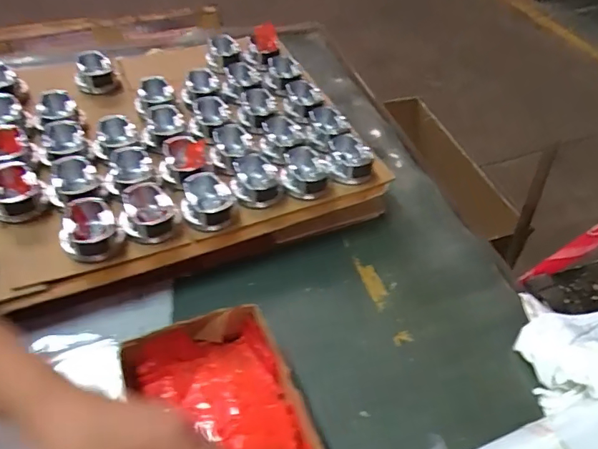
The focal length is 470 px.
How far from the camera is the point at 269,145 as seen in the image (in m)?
0.701

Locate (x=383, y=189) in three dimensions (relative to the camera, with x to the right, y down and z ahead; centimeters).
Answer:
(12.6, -5.2, 70.1)

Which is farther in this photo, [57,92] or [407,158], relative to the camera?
[407,158]

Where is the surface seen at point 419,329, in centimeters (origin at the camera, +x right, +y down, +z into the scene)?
(15.9, 13.8, 62.2)

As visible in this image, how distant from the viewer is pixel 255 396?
49.0 centimetres

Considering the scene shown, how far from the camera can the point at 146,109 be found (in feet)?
2.402

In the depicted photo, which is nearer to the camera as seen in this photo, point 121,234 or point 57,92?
point 121,234

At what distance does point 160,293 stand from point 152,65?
0.549 m

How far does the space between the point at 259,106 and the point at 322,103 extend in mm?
105

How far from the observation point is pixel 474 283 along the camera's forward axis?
2.176ft

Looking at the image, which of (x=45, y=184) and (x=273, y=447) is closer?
(x=273, y=447)

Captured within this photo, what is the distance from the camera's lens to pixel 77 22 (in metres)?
2.010

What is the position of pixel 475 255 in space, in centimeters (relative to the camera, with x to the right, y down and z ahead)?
(26.0, 4.6, 69.5)

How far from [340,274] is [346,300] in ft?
0.129

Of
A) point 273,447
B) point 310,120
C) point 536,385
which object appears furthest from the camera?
point 310,120

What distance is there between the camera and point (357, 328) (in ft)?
2.027

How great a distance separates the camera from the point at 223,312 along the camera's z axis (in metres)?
0.509

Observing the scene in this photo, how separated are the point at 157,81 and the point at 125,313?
15.25 inches

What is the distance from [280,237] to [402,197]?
0.741 ft

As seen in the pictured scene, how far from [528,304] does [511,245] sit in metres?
0.469

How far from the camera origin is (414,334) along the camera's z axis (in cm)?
61.7

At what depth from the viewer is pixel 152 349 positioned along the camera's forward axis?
491 mm

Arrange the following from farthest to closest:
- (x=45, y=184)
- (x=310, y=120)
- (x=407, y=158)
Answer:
(x=407, y=158)
(x=310, y=120)
(x=45, y=184)
